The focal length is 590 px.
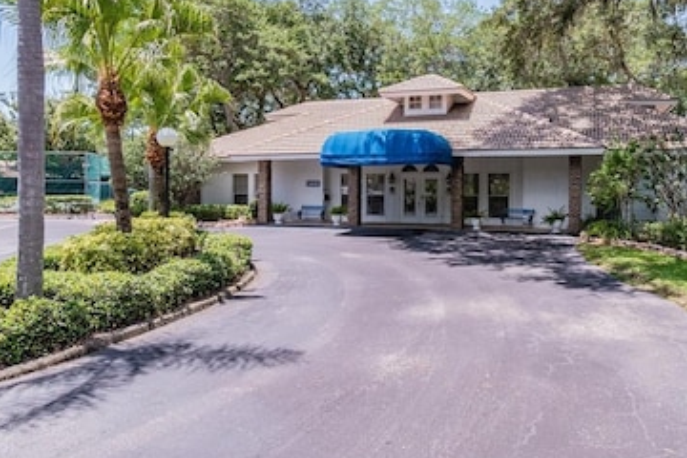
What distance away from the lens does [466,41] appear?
37.0m

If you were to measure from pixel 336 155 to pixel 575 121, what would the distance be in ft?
30.0

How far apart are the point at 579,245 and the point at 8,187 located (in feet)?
97.3

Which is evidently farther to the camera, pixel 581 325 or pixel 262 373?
pixel 581 325

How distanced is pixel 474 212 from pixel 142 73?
15.0m

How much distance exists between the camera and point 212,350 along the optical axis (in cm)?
763

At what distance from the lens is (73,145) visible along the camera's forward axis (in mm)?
37981

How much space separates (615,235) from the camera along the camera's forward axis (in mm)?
16389

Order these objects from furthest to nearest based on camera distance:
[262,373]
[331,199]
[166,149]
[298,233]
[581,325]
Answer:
[331,199]
[298,233]
[166,149]
[581,325]
[262,373]

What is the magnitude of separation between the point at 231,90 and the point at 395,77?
1021 centimetres

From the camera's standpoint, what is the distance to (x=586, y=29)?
24218mm

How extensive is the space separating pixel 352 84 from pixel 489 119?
1812 cm

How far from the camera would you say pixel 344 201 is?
1012 inches

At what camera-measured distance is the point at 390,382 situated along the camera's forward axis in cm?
613

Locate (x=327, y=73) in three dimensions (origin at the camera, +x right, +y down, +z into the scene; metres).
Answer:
(-0.95, -10.25, 38.39)

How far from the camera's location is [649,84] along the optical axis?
30154mm

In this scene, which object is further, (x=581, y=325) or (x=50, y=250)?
(x=50, y=250)

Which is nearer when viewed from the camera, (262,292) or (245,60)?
(262,292)

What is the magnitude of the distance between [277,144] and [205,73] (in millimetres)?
11752

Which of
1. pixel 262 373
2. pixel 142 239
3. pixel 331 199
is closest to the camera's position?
pixel 262 373

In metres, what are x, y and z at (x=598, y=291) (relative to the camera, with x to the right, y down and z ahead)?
(4.66, 1.13, 10.39)

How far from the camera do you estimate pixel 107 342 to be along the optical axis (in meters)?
8.04

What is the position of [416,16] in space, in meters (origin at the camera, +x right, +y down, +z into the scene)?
(5.02, -14.42, 38.56)
